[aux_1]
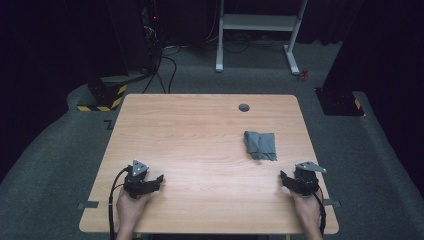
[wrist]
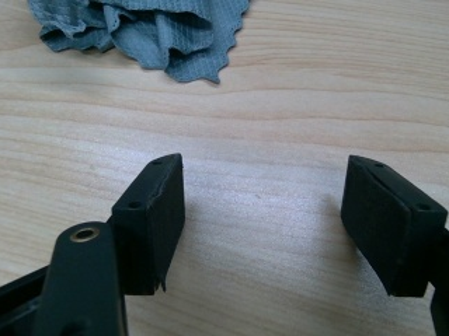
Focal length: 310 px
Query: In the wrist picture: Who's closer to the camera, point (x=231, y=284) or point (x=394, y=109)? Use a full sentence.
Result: Measured from the camera, the closer of point (x=231, y=284) and point (x=394, y=109) is point (x=231, y=284).
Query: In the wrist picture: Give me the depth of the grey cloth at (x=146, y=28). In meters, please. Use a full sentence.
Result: The photo places the grey cloth at (x=146, y=28) at a depth of 0.148 meters.
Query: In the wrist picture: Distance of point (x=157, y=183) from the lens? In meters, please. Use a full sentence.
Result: The camera's distance to point (x=157, y=183) comes out to 0.075 meters.
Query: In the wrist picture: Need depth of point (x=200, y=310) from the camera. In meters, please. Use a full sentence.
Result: From where the picture was taken, point (x=200, y=310) is about 0.092 meters away.
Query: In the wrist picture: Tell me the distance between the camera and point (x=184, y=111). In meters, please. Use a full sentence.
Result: Point (x=184, y=111) lies at roughly 0.130 meters from the camera.
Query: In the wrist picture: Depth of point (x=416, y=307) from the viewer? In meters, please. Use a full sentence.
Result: Point (x=416, y=307) appears at a camera distance of 0.090 meters.
